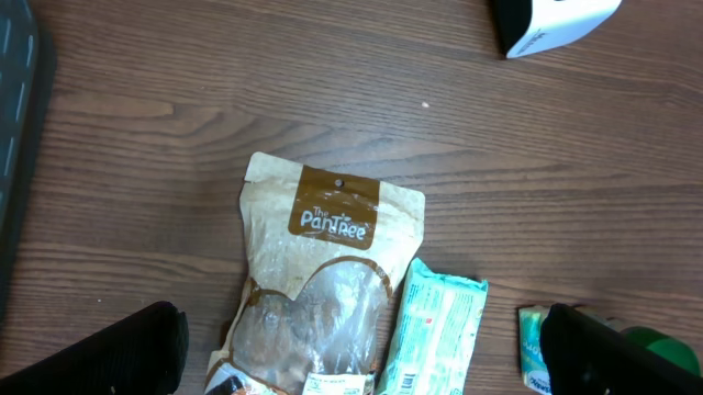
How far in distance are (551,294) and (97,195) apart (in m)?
0.420

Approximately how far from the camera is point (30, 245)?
0.274m

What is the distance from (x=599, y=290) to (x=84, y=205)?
1.580ft

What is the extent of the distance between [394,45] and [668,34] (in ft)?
0.992

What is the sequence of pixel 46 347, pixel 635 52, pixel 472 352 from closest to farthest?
1. pixel 46 347
2. pixel 472 352
3. pixel 635 52

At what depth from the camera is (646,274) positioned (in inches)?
14.65

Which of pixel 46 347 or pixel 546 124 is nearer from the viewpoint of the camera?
pixel 46 347

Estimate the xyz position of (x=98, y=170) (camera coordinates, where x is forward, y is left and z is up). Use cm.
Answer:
(28.2, 20.3, 2.2)

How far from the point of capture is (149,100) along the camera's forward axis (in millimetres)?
288

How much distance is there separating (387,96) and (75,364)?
29.8 cm

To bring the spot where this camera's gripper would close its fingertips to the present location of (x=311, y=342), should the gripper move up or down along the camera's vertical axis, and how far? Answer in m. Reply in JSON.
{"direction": "down", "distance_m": 0.080}

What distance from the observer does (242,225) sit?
0.302 meters

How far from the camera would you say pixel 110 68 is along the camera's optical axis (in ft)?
0.929

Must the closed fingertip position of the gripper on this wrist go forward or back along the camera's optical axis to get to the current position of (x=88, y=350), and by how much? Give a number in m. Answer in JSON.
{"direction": "back", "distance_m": 0.029}

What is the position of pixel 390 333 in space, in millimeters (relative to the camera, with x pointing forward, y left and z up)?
(323, -34, -122)

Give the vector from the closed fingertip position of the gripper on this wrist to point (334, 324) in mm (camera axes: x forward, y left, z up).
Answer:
(189, 14, -67)

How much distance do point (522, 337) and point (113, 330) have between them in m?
0.355

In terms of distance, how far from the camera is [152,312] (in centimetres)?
8.4

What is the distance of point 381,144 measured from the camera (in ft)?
1.055

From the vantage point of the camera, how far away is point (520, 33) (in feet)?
0.987

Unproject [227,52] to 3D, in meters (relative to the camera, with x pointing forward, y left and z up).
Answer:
(0.299, 0.105, 0.123)

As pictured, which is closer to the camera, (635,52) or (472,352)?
(472,352)

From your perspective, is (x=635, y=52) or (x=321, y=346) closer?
(x=321, y=346)

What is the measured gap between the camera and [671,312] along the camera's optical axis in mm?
378

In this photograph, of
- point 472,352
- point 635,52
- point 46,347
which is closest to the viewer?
point 46,347

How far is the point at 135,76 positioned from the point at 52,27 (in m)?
0.069

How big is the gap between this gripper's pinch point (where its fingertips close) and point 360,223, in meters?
0.198
